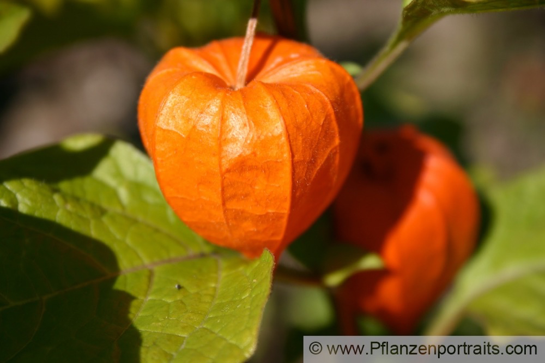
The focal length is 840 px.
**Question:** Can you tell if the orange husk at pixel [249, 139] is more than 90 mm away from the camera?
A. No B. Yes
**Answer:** B.

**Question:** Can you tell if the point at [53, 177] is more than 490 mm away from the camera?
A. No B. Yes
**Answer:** A.

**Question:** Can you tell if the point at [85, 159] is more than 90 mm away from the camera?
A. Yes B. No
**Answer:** A.

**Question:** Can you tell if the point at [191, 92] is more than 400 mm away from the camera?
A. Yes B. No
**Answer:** B.

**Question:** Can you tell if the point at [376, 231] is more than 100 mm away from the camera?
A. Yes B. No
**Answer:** A.

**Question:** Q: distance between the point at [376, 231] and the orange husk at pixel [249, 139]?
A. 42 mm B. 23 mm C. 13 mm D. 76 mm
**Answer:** D.

